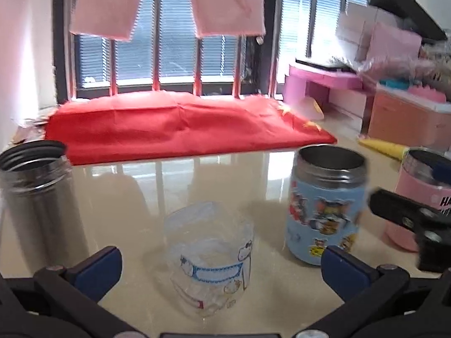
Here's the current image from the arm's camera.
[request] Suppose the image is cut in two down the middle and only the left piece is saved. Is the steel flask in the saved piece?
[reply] yes
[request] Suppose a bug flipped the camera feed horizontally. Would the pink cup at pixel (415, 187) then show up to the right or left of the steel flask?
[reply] left
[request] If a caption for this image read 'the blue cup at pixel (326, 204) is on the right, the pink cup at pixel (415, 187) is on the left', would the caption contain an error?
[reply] yes
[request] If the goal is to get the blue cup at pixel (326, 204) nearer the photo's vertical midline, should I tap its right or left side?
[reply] right
